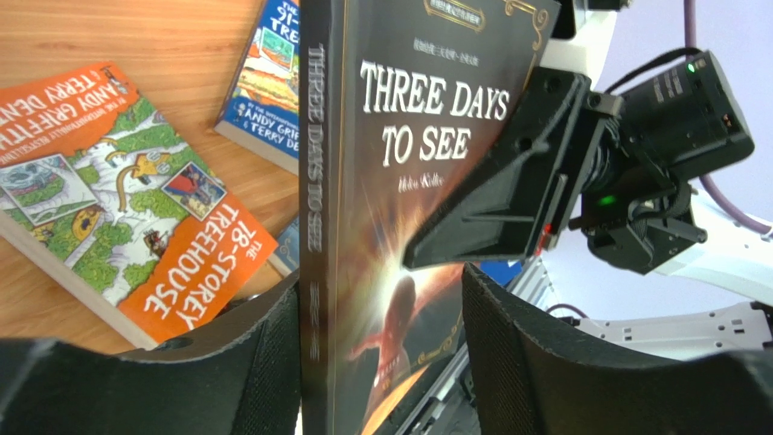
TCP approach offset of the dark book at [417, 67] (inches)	1.8
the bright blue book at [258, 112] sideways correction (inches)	left: 5.3
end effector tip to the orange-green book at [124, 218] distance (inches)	8.7
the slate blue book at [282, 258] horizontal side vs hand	left
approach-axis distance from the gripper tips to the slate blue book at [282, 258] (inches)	5.3
